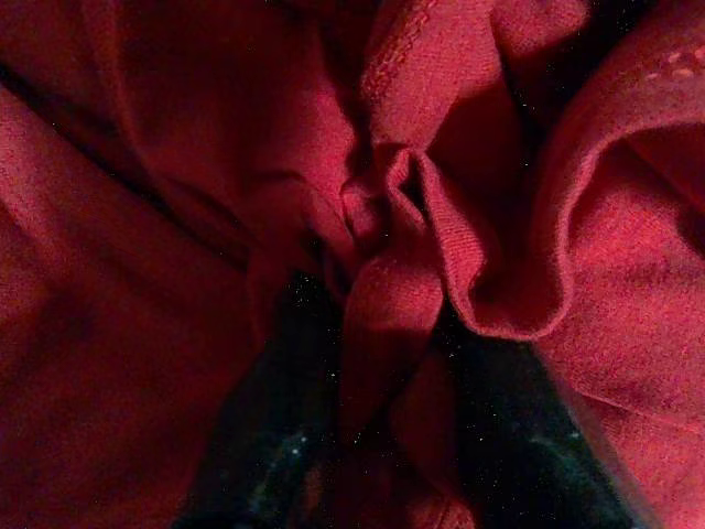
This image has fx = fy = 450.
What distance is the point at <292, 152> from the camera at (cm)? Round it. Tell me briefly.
The depth of the point at <292, 152> is 7 cm.
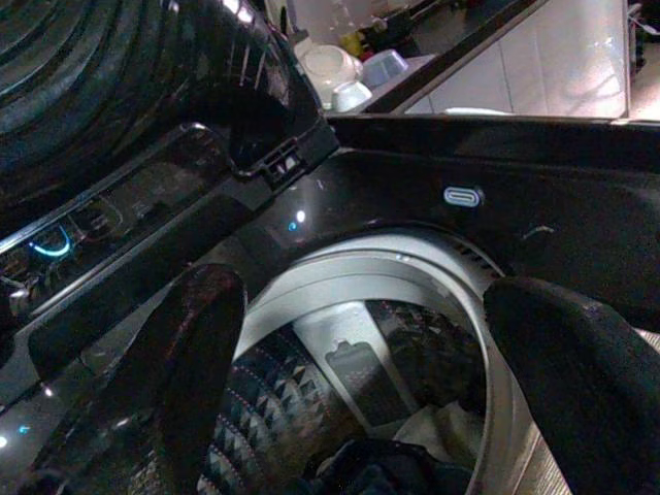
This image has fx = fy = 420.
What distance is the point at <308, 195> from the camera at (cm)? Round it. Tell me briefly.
The depth of the point at <308, 195> is 48 cm.
